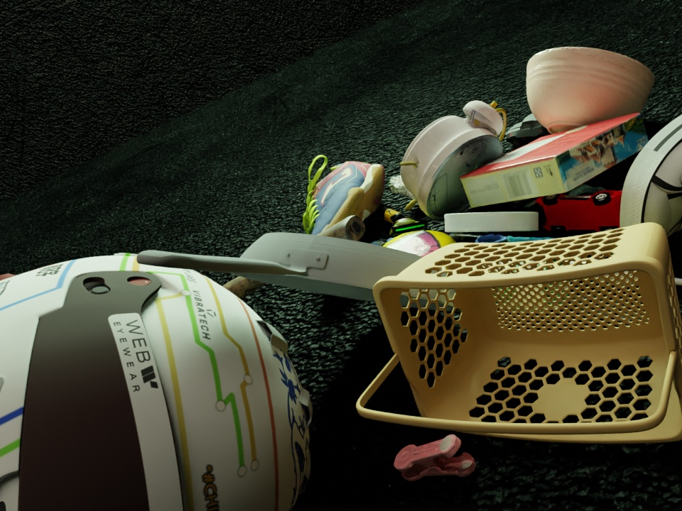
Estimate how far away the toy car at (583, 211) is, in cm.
63.2
